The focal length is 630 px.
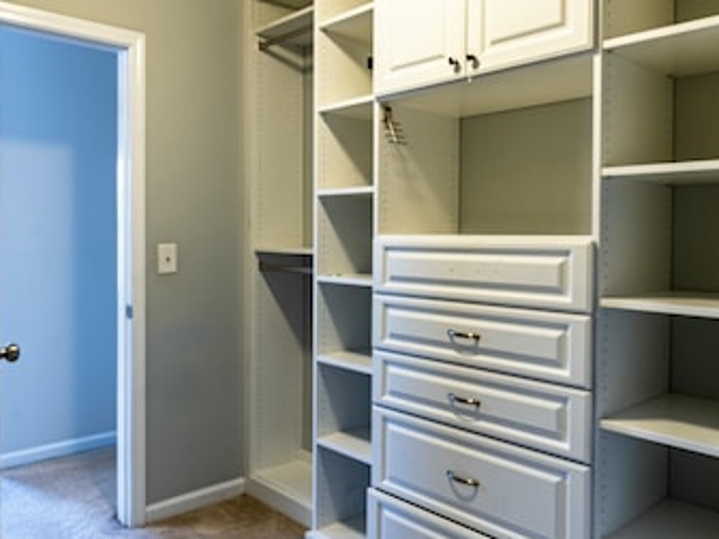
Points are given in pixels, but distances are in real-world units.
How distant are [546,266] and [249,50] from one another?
192cm

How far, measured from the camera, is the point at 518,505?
1.82m

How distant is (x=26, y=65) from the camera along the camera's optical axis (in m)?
3.45

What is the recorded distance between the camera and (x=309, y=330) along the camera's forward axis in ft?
10.5

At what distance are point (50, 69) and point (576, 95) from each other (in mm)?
2975

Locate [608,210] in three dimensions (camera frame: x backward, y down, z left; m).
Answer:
(-1.70, -0.16, -0.65)

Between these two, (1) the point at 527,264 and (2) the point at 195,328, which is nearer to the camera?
(1) the point at 527,264

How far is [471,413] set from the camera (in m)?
1.92

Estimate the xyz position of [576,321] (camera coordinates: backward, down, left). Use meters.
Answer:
(-1.69, 0.13, -0.56)

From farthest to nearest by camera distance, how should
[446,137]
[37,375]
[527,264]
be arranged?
[37,375]
[446,137]
[527,264]

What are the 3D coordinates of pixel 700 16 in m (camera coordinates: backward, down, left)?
(-1.86, -0.74, -0.98)

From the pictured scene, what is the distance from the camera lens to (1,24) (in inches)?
88.9

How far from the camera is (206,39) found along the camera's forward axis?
2839 mm

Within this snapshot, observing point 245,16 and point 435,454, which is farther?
point 245,16

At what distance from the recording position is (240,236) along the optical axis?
3.03m

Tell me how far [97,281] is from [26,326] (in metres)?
0.49

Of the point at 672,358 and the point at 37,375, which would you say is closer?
the point at 672,358

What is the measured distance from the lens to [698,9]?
1.87m

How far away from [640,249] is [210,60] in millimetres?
2028

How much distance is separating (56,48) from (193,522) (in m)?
2.76

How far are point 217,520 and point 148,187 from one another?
1523 millimetres

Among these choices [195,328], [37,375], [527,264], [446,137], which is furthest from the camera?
[37,375]

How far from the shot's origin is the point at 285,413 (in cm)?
317
